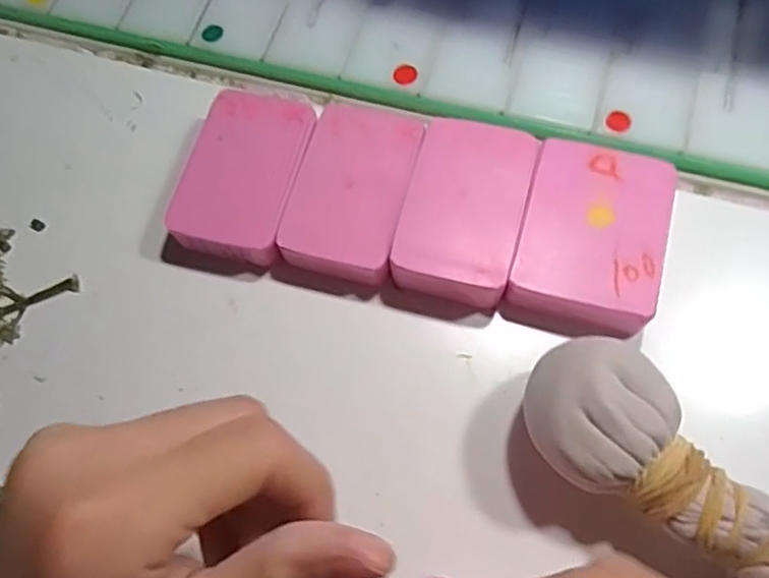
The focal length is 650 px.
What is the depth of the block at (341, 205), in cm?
26.7
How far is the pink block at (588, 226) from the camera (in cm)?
25.4
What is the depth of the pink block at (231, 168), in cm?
27.2
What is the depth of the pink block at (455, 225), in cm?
26.0
